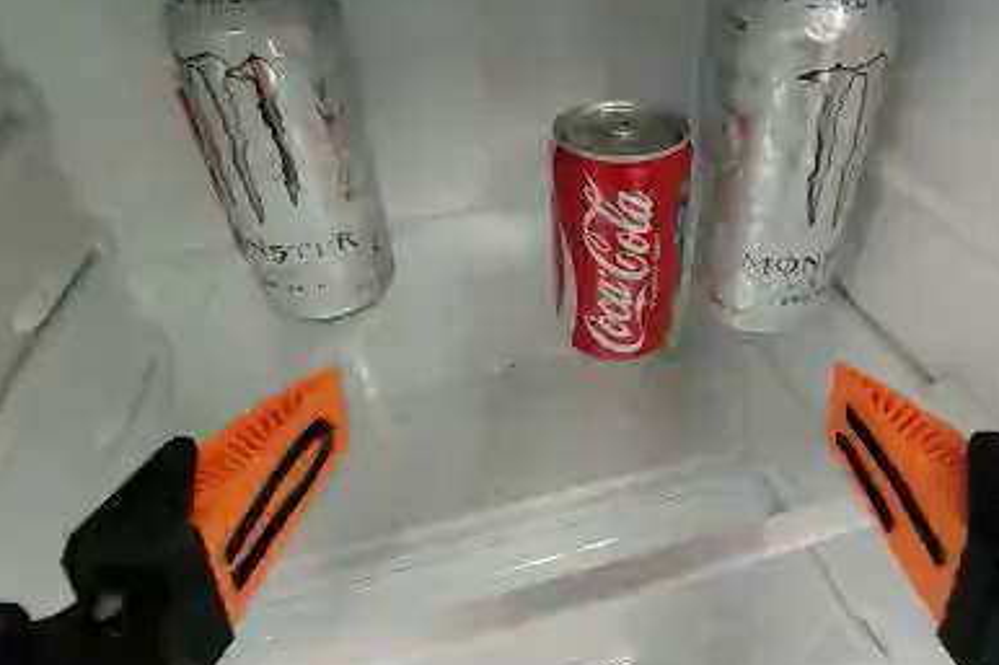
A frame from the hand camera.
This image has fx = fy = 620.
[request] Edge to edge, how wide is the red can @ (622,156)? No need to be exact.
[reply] 5 cm
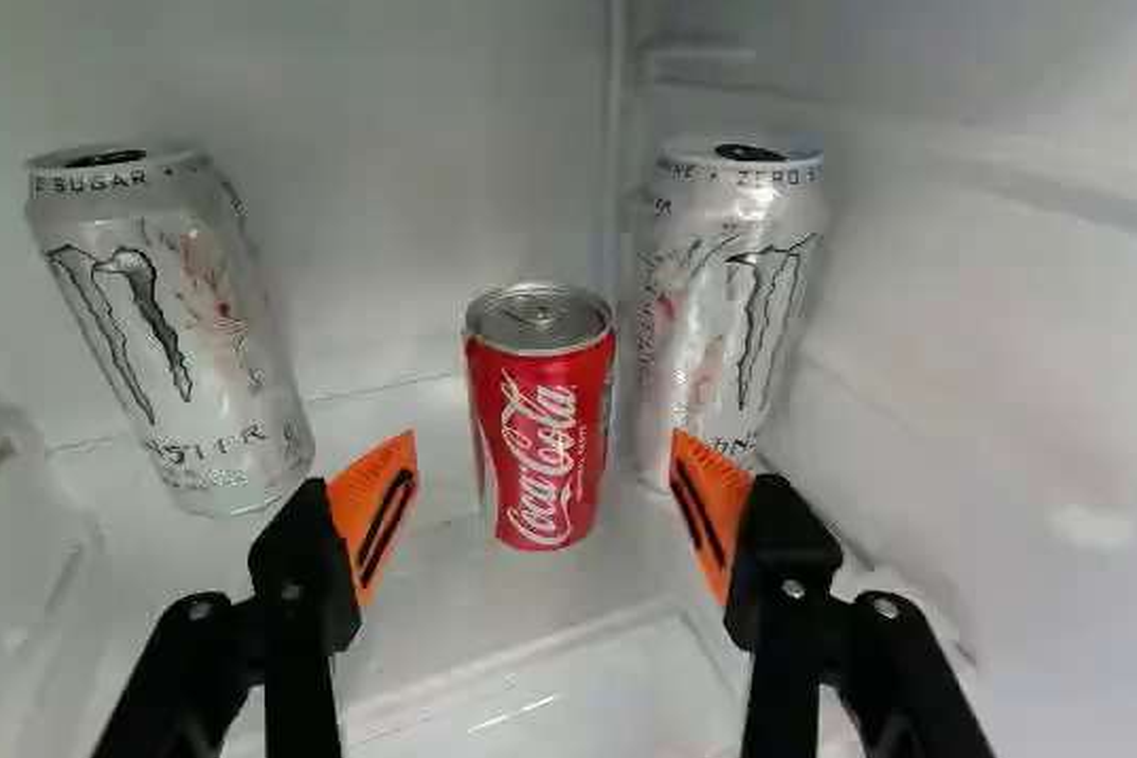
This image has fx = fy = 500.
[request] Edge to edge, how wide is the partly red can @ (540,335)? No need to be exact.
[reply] 5 cm
